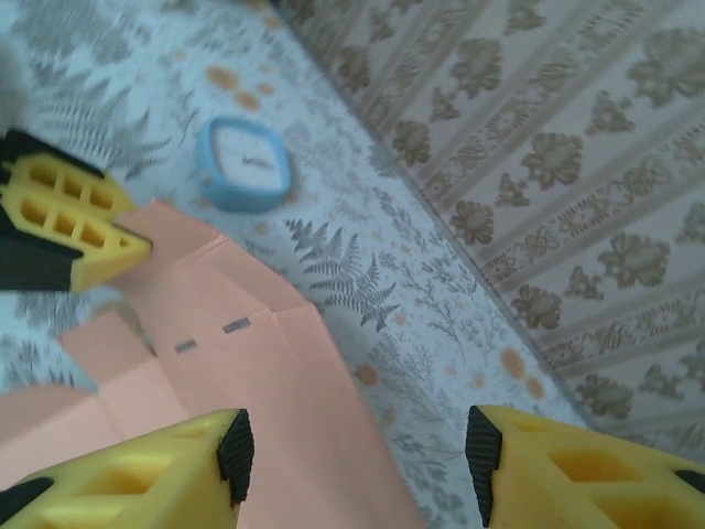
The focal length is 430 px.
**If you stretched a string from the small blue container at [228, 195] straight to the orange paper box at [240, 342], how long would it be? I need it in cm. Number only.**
21

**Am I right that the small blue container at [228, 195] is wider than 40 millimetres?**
yes

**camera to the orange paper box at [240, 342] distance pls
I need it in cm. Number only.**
23

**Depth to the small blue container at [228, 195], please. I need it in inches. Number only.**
16

